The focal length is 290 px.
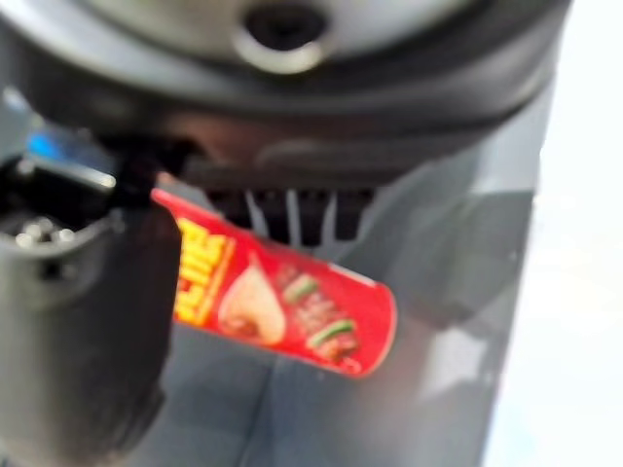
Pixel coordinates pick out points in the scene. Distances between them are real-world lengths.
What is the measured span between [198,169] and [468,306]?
154 millimetres

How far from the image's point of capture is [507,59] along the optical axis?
0.145 ft

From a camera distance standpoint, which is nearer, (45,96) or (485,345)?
(45,96)

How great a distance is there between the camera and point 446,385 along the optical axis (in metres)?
0.156

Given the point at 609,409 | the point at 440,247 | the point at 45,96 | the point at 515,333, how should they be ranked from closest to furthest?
the point at 45,96, the point at 609,409, the point at 515,333, the point at 440,247

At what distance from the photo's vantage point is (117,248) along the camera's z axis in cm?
5.8

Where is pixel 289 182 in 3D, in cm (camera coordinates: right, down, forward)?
(-0.5, -1.6, 7.5)

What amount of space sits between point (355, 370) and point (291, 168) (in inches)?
4.78

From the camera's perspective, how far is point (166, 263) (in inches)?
2.80

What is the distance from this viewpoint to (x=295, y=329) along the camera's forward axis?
0.138m

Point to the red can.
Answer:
[283, 306]

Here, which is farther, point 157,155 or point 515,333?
point 515,333

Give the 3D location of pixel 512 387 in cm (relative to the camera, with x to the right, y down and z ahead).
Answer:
(8.6, 6.1, 12.4)

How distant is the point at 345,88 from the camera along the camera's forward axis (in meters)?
0.047

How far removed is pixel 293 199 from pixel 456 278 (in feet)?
0.356

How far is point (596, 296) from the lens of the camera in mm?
111

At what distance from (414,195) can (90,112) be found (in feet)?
0.732

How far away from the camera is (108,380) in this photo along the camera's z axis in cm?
6.8
